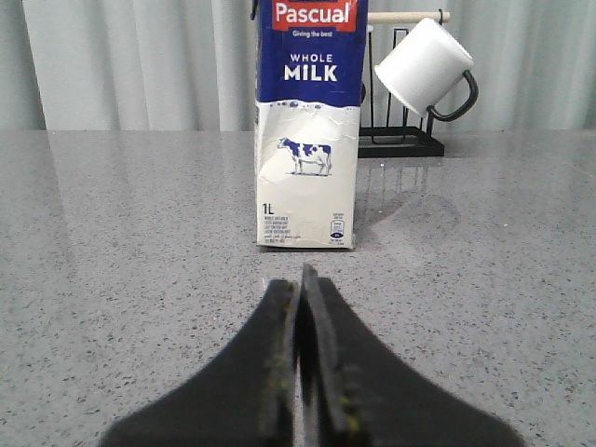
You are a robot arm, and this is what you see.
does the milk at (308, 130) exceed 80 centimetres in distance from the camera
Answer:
no
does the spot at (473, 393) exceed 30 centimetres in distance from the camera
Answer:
no
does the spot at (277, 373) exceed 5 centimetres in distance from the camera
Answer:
yes
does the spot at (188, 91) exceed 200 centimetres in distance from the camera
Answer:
no
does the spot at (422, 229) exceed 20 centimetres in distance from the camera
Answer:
yes
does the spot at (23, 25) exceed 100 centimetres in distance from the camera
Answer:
no
